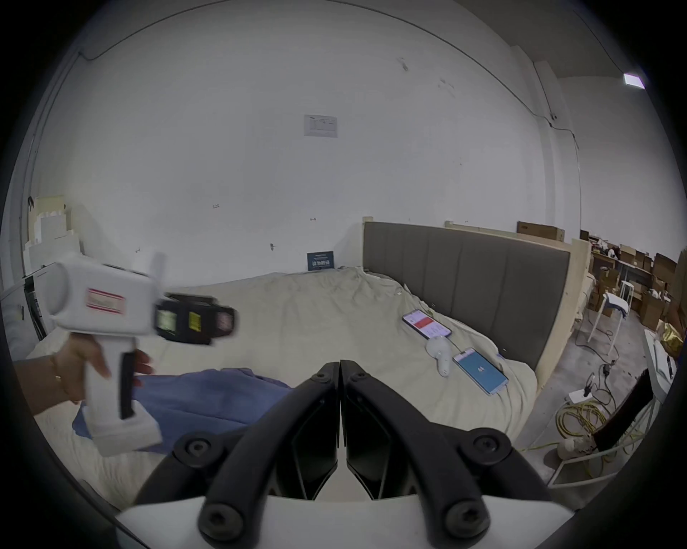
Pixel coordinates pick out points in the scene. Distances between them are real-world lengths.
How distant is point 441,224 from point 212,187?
1.75 meters

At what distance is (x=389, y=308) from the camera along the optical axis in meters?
0.72

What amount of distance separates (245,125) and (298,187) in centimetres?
55.0

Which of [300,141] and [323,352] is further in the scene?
[300,141]

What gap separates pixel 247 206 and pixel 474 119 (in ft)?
7.69

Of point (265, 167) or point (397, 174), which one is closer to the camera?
point (265, 167)

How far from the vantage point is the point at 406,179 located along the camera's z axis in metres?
1.38

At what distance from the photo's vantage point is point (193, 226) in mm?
1008

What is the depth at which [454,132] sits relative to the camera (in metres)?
1.40

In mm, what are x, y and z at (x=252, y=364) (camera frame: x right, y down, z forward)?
(-232, 227, 450)

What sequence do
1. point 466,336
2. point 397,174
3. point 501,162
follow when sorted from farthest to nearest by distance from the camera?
point 501,162 > point 397,174 > point 466,336

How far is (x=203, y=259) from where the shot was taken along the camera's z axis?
1077 mm

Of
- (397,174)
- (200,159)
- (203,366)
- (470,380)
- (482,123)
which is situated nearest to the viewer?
(470,380)

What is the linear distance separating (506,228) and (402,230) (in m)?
2.11

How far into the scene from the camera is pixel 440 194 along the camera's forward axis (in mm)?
1519

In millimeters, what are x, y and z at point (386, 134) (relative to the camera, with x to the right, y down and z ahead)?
(317, -1033, 1241)

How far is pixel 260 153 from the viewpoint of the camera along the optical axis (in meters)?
1.03

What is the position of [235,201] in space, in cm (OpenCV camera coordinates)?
(-65.2, -44.4, 106.4)

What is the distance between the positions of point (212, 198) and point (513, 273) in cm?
143.4

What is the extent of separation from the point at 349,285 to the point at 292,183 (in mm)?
728

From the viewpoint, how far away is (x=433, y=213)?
154.3 cm

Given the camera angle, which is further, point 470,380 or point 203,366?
point 203,366

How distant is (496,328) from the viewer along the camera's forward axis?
42.8 cm
